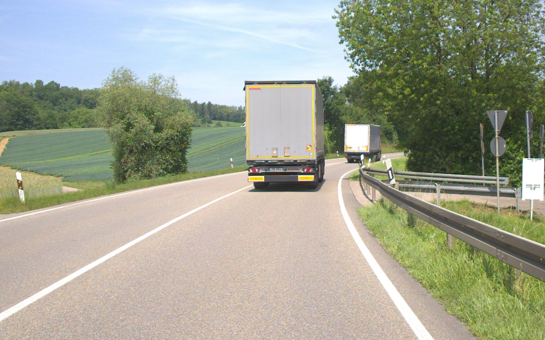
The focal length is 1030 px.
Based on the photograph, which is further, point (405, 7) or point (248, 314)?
point (405, 7)

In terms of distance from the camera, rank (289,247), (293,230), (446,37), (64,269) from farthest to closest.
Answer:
(446,37)
(293,230)
(289,247)
(64,269)

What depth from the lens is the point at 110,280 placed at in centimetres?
1208

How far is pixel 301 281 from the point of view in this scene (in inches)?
472

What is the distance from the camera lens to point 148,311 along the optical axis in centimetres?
971

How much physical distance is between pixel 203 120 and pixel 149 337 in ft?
228

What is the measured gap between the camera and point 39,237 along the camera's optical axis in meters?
17.9

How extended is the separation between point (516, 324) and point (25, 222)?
49.9ft

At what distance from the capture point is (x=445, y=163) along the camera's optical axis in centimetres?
4878

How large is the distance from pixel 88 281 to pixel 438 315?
425 cm

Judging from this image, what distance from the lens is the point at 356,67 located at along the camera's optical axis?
2001 inches

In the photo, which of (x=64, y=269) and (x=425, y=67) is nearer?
(x=64, y=269)

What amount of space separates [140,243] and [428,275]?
607 centimetres

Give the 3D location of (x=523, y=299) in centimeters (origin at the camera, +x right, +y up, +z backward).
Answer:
(232, -119, -952)

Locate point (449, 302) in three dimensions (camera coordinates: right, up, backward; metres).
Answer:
(1.81, -1.35, -10.52)

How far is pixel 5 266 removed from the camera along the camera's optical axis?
44.3 ft

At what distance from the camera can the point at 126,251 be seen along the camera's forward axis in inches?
609

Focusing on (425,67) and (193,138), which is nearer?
(425,67)

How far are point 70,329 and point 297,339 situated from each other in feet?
6.48

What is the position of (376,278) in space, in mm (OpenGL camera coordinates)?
(1243, -1297, -12320)

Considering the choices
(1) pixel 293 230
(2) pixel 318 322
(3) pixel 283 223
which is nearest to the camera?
(2) pixel 318 322

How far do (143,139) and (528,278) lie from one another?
66732 mm

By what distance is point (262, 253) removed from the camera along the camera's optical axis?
1530 cm
